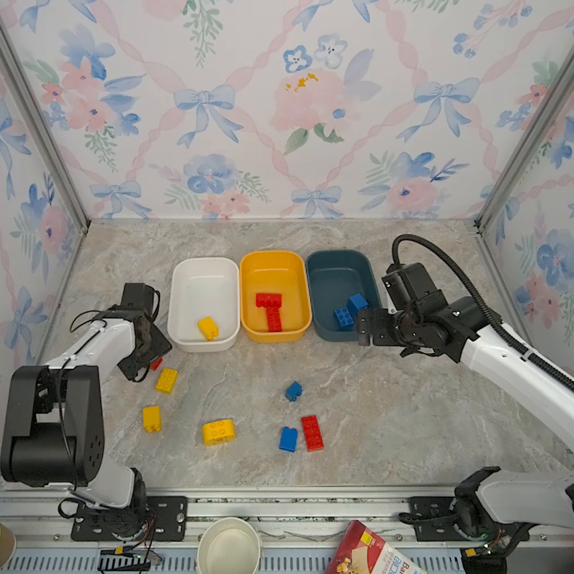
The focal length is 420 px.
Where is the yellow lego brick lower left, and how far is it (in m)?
(151, 416), 0.857 m
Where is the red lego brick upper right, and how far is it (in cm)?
(263, 300), 103.3 cm
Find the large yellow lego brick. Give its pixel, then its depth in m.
(218, 432), 0.820 m
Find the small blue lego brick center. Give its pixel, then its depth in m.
(295, 389), 0.893 m
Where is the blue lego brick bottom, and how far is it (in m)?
(288, 442), 0.836 m
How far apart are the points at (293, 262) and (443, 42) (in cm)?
58.3
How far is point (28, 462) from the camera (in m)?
0.448
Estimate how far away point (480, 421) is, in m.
0.871
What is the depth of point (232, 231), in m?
1.215
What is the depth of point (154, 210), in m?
1.241
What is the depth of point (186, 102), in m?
0.982
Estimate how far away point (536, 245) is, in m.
1.044
